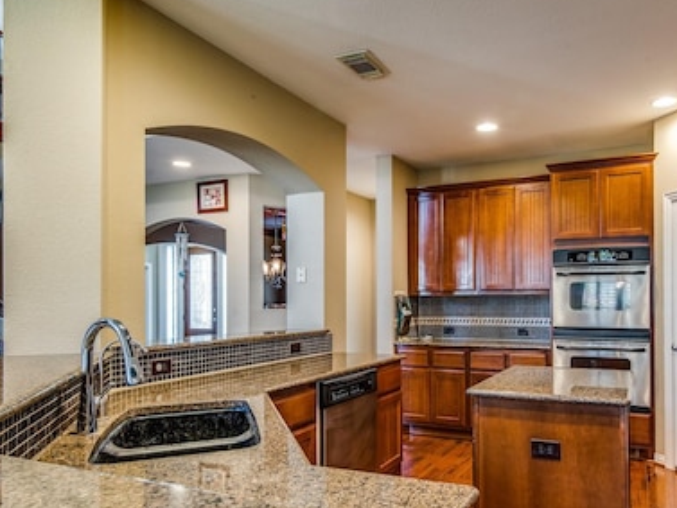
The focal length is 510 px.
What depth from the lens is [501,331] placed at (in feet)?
16.9

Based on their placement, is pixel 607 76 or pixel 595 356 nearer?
pixel 607 76

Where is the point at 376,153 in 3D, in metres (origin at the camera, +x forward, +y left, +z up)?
(5.19, -0.40, 0.98)

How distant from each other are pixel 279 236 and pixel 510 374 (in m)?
4.05

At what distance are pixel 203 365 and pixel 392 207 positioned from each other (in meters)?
2.91

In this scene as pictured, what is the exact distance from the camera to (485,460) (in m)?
2.09

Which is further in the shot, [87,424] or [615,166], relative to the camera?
[615,166]

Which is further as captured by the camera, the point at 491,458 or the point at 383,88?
the point at 383,88

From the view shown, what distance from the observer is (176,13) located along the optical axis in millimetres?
2796

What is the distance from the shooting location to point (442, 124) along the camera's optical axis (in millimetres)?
4270

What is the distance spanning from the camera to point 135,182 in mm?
2572

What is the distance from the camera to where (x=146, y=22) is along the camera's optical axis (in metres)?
2.73

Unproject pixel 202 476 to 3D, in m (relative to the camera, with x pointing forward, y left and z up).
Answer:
(1.18, 0.30, -0.51)

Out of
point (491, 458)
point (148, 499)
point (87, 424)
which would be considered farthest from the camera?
point (491, 458)

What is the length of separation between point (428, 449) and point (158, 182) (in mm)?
4494

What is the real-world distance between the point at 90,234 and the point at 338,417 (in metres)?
1.49

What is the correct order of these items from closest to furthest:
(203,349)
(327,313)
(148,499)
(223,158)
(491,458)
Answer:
(148,499), (491,458), (203,349), (327,313), (223,158)

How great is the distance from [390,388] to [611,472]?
5.74 feet

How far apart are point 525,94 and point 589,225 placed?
1340mm

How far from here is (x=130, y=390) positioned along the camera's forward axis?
2.31 metres

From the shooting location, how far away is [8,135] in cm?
243

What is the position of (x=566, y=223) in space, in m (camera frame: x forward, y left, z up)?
(4.27, -1.99, 0.27)

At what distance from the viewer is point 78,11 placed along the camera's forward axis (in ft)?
8.00
